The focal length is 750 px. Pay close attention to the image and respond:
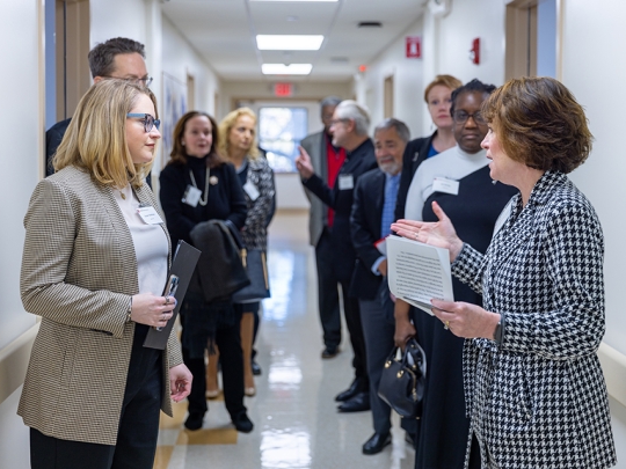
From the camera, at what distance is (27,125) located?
247 centimetres

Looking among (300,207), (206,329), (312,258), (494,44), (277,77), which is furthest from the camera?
(300,207)

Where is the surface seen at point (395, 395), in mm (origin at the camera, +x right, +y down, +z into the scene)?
(322, 626, 2903)

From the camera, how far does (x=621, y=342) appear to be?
8.07 feet

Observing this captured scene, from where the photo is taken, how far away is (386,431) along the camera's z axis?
3.76 m

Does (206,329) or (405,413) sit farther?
(206,329)

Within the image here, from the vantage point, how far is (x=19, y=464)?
247 cm

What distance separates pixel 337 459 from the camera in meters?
3.67

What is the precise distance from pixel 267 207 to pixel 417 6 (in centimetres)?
305

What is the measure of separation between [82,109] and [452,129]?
1.54 meters

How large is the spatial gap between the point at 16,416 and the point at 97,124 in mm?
1089

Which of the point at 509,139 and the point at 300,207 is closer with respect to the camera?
the point at 509,139

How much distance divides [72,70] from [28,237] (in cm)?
235

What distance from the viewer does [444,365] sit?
2582mm

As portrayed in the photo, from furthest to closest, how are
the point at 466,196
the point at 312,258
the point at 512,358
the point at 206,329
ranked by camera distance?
1. the point at 312,258
2. the point at 206,329
3. the point at 466,196
4. the point at 512,358

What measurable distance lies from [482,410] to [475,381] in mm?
112

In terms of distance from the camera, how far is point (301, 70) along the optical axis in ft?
44.3

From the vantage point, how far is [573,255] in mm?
1602

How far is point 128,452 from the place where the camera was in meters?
2.02

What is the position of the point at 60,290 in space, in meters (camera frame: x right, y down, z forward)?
(-0.60, 0.13, 1.80)

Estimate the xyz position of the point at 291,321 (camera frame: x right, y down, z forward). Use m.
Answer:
(-0.20, 0.82, 7.02)

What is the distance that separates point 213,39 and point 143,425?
309 inches

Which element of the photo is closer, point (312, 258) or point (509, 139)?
point (509, 139)
